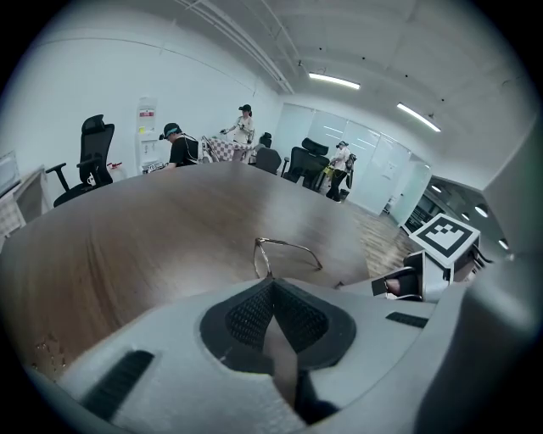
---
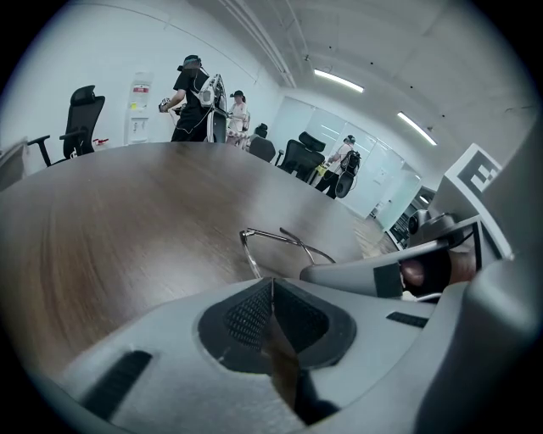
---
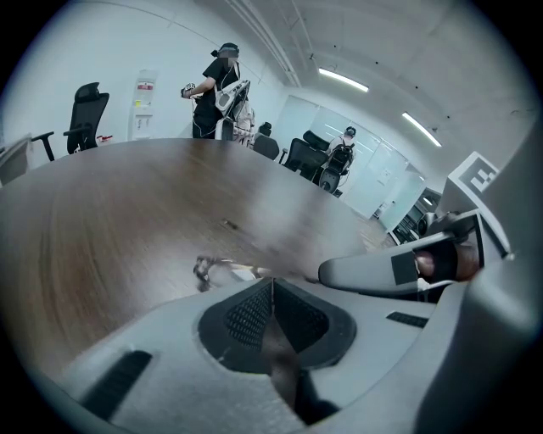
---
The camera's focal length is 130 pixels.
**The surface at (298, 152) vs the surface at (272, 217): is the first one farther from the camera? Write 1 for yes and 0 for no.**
1

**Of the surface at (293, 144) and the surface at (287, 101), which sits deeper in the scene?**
Probably the surface at (287, 101).

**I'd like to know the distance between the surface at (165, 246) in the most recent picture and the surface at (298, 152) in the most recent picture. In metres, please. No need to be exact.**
About 1.7 m apart.

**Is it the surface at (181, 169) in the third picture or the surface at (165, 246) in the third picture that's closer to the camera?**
The surface at (165, 246) in the third picture is closer to the camera.

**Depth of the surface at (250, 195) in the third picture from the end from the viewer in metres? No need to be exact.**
Close to 0.4 m.

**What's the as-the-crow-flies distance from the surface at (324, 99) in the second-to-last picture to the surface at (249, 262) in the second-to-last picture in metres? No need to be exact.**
I'd say 4.6 m.

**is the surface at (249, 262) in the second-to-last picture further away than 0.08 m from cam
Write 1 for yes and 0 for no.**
1

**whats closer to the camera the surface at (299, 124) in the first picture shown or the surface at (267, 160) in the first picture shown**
That's the surface at (267, 160) in the first picture shown.

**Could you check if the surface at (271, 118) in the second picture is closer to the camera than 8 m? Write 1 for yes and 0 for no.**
1

